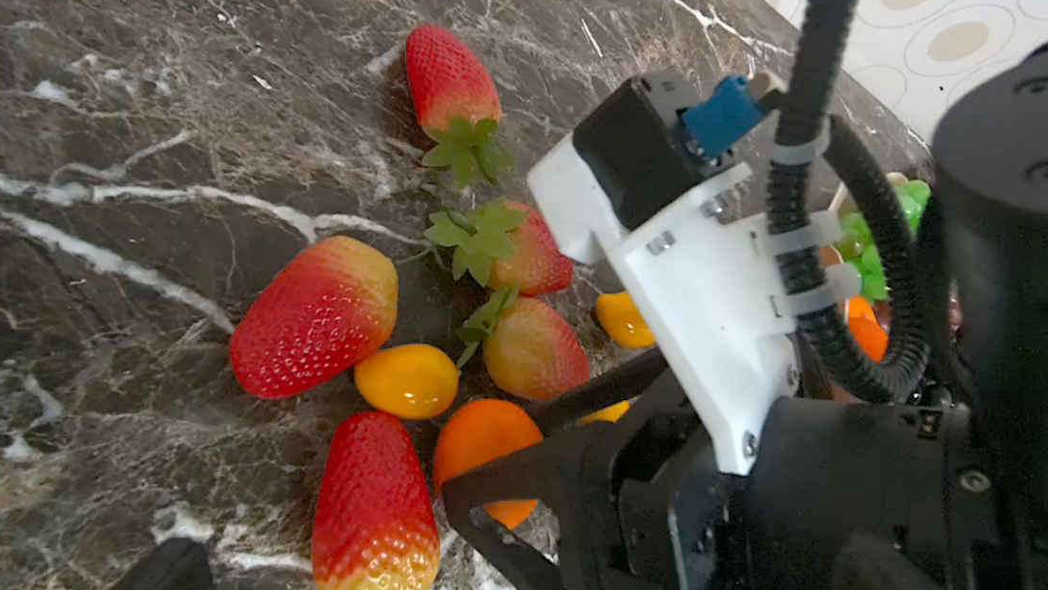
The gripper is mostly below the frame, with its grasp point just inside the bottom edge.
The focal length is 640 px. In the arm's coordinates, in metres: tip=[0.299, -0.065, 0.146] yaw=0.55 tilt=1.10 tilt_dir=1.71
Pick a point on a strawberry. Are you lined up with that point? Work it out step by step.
Strawberry: at (322, 315)
Going straight down, the gripper lands at: (225, 582)
Offset right in the image ~ 0.008 m
Offset up in the image ~ 0.072 m
Image right, in the arm's axes = (cos(yaw), sin(yaw)) = (cos(0.55), sin(0.55)) = (0.853, 0.523)
Image up, in the arm's axes = (-sin(yaw), cos(yaw)) = (-0.523, 0.853)
Move = offset right * image right + offset up * image up = 0.008 * (0.853, 0.523) + 0.072 * (-0.523, 0.853) = (-0.031, 0.066) m
Goal = tip + move = (0.299, -0.065) + (-0.031, 0.066) = (0.268, 0.001) m
Distance to move = sqrt((-0.031)**2 + 0.066**2) = 0.073 m
Lined up (within 0.02 m)? 0.073 >= 0.02, so no
